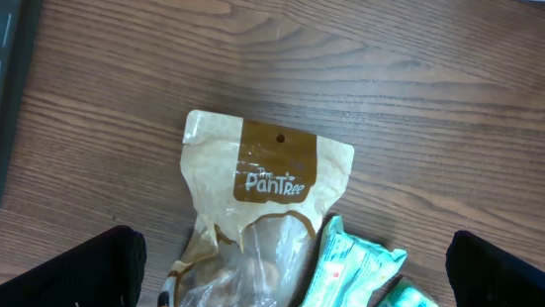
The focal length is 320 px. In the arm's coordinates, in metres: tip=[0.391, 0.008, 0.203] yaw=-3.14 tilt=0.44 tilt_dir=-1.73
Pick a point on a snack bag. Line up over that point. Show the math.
Snack bag: at (262, 175)
Spot straight below the gripper: (276, 170)
Error right in the picture ≈ -0.011 m
Error up in the picture ≈ -0.004 m
Picture right, in the arm's axes = (cos(yaw), sin(yaw)) = (cos(-3.14), sin(-3.14)) = (-1.000, -0.002)
Picture up, in the arm's axes = (-sin(yaw), cos(yaw)) = (0.002, -1.000)
Move = error right × picture right + error up × picture up = -0.011 × (-1.000, -0.002) + (-0.004) × (0.002, -1.000) = (0.011, 0.004) m
Target = tip + move = (0.391, 0.008) + (0.011, 0.004) = (0.402, 0.012) m
Length of the move = √(0.011² + 0.004²) = 0.012 m
Lined up before moving (within 0.02 m)? 0.012 < 0.02, so yes
